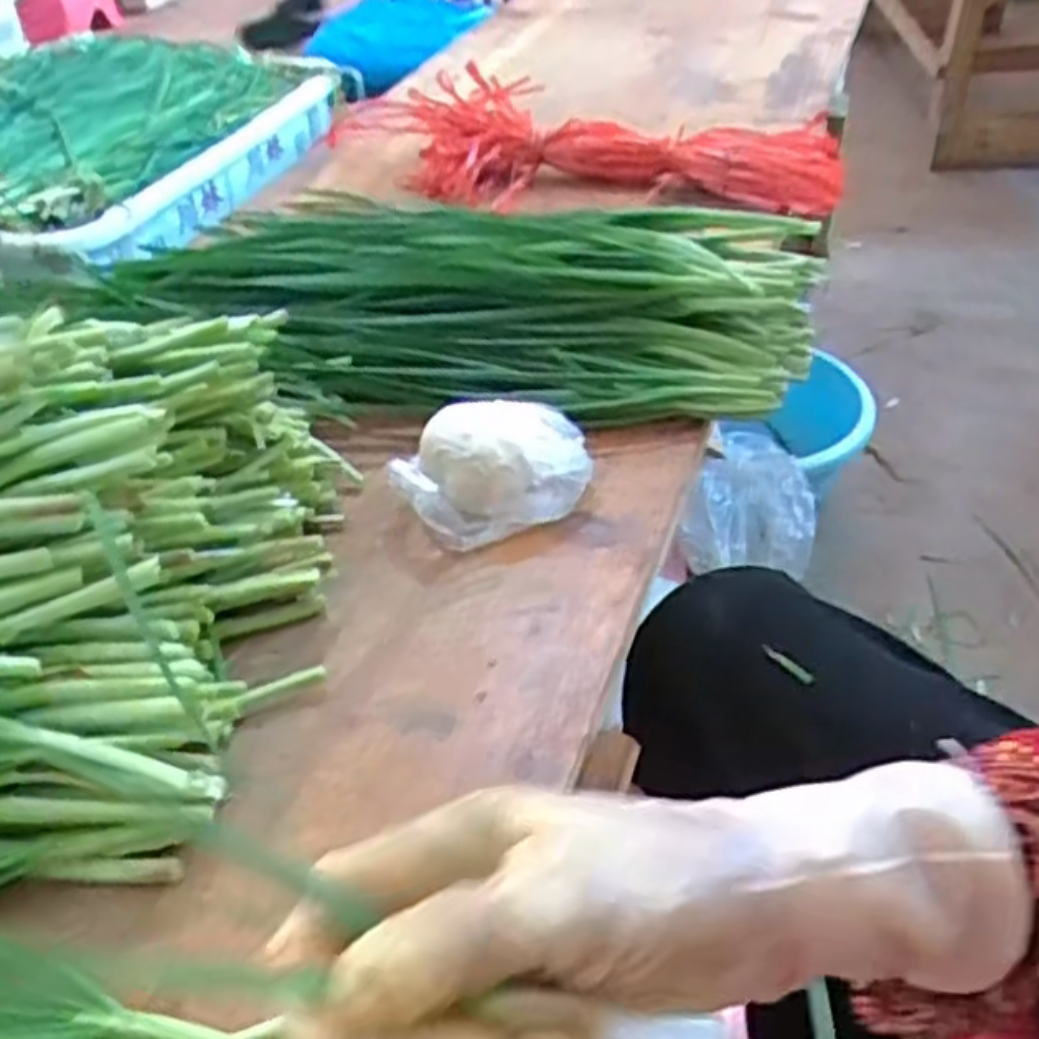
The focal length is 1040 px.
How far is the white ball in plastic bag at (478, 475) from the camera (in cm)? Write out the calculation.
Opposite edges: (388, 472), (593, 472)
Physical span ≈ 10.2 cm
Span in pixels = 593 − 388 = 205 px
Depth = focal length × physical span ÷ span in pixels = 1040 × 10.2 ÷ 205 = 51.7 cm
